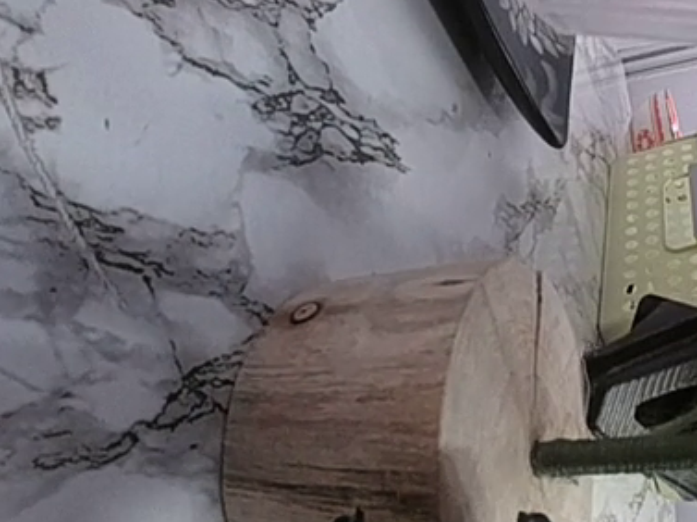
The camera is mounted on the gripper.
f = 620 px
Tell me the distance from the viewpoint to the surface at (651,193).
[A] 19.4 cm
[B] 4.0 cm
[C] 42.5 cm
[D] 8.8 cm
[C]
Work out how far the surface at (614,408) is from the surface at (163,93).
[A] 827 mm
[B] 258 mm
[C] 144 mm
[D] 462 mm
[C]
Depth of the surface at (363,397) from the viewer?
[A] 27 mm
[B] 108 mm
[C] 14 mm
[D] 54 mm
[B]
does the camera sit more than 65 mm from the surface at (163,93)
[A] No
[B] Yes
[B]
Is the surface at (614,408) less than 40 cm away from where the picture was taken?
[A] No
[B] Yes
[B]
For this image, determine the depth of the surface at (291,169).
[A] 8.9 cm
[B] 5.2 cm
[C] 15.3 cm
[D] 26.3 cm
[C]
